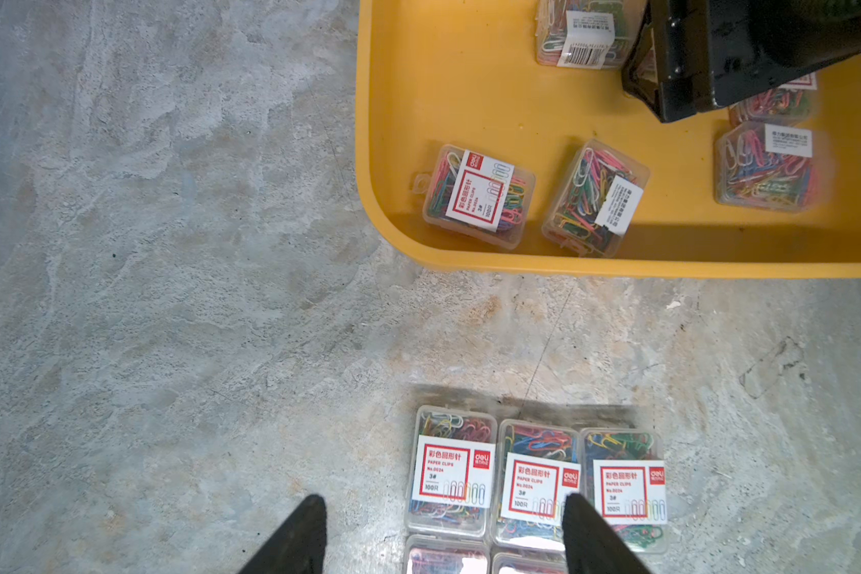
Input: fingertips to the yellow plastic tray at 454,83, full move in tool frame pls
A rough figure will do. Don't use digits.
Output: zero inches to the right / five inches up / ten inches forward
